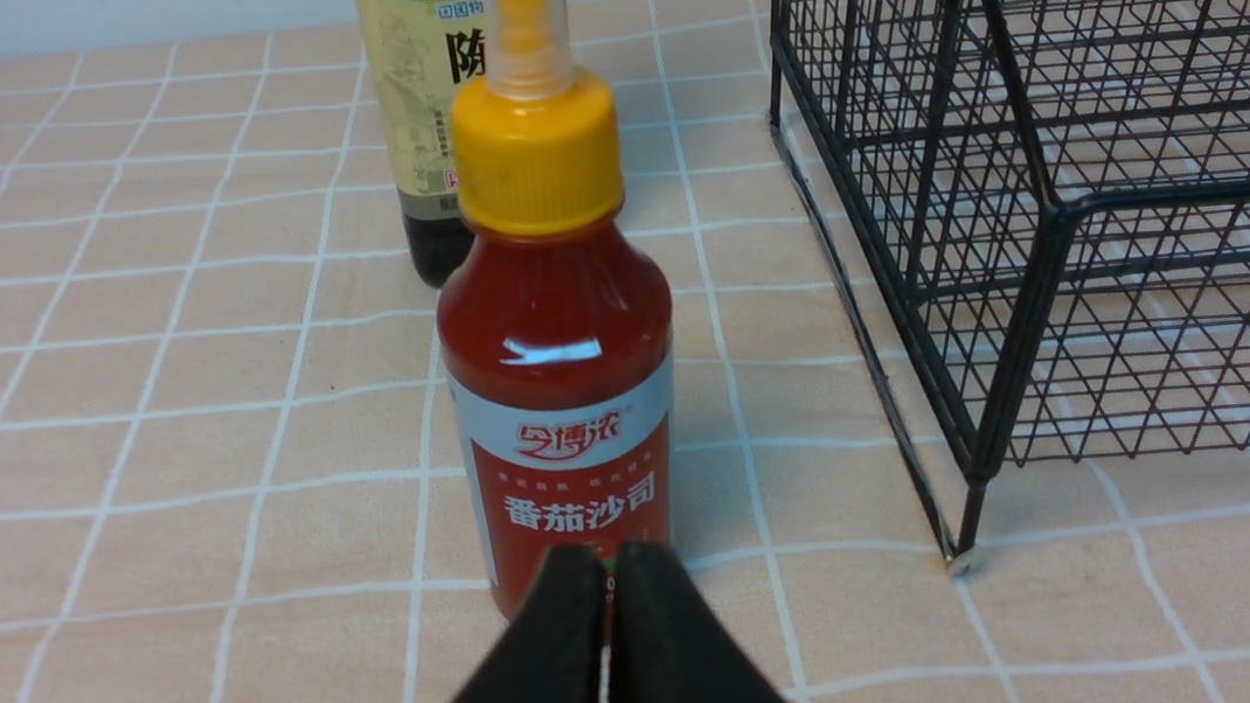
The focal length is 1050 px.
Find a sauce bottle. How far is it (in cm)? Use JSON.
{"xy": [557, 369], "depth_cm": 19.7}
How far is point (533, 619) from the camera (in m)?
0.095
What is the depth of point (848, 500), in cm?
30.2
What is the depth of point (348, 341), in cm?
36.6
